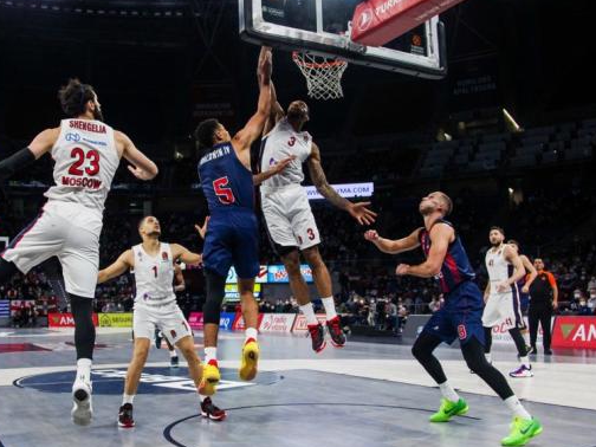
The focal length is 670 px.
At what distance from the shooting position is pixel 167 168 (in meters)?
39.6

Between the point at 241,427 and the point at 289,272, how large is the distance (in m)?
1.53

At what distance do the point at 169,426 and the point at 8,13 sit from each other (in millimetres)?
34650

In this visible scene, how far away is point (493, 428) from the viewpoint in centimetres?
601

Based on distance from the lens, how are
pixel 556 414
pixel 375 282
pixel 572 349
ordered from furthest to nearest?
pixel 375 282 → pixel 572 349 → pixel 556 414

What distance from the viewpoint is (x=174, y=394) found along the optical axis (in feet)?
26.3

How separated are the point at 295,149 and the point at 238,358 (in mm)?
7995

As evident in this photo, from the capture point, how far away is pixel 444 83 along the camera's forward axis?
37242 millimetres

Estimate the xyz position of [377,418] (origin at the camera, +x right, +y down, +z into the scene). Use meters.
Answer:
(0.76, 1.85, 6.45)

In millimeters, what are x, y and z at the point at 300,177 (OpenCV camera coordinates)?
(29, -459, 6708)

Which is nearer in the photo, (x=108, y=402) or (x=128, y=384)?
(x=128, y=384)

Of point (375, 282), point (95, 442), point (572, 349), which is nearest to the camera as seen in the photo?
point (95, 442)

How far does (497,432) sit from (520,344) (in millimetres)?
5187

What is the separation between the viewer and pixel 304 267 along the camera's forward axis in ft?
107

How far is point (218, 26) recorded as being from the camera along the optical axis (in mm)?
36197

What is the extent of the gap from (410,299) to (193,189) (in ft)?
52.9

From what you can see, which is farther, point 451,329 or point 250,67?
point 250,67

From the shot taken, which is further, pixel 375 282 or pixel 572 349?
pixel 375 282

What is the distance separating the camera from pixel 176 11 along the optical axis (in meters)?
34.3

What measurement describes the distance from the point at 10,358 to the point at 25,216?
26380 millimetres

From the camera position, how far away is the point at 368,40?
29.5 feet

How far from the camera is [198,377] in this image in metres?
6.57

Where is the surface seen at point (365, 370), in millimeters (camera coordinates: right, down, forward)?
(1115, 2418, 11084)
